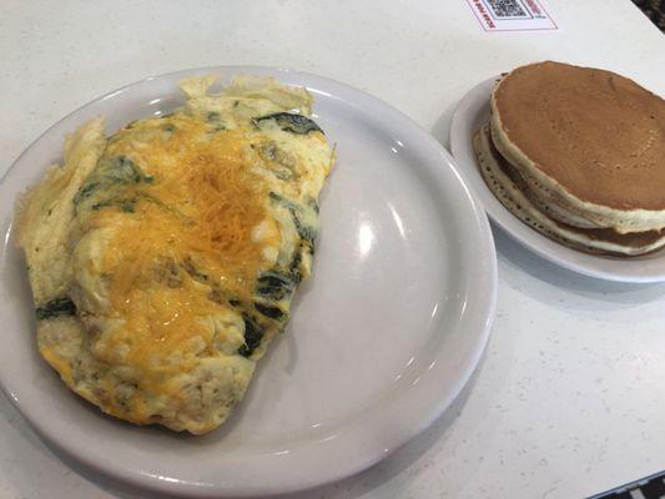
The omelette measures 0.146 m across.
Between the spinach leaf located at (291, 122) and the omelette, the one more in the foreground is the omelette.
